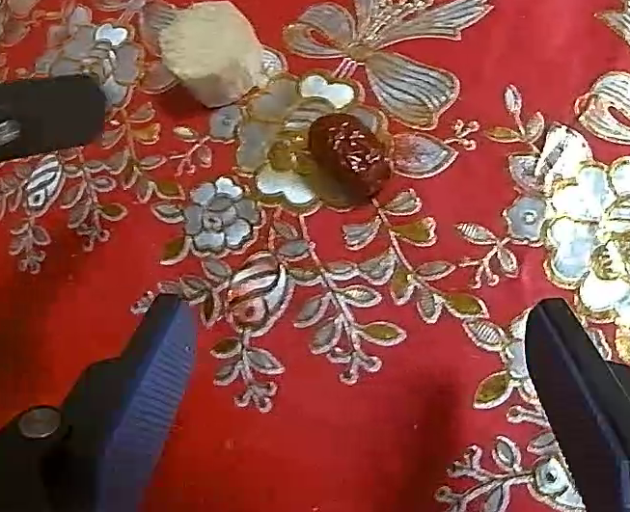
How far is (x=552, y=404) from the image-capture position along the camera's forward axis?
10.2 centimetres

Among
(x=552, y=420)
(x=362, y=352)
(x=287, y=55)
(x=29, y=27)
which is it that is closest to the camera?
(x=552, y=420)

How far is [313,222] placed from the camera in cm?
18.3

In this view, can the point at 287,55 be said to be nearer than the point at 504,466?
No

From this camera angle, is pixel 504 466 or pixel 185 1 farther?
pixel 185 1

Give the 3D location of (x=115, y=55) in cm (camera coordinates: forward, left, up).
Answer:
(22.6, 8.4, 8.0)

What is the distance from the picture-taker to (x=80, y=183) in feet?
0.707

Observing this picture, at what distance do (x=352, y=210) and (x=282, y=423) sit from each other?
68 mm

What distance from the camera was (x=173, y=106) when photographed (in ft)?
0.690

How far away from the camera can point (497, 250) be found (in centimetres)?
16.4

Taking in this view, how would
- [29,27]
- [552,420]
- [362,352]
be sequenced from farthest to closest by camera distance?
[29,27] → [362,352] → [552,420]

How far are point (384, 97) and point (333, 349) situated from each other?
8.1cm

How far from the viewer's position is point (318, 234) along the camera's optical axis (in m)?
0.182

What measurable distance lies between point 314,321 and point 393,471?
5.0cm

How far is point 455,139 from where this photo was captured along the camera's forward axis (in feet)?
0.575

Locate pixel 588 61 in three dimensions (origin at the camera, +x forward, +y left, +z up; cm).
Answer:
(16.7, -8.7, 6.0)

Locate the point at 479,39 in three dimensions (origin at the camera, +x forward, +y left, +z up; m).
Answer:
(0.180, -0.054, 0.071)

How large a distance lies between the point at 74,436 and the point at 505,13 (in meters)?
0.177

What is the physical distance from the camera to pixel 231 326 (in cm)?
18.4

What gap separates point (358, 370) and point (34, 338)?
12.4 cm

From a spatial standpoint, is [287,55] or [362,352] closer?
[362,352]

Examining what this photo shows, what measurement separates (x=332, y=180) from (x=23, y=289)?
129 millimetres

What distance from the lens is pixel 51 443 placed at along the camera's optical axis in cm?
7.9
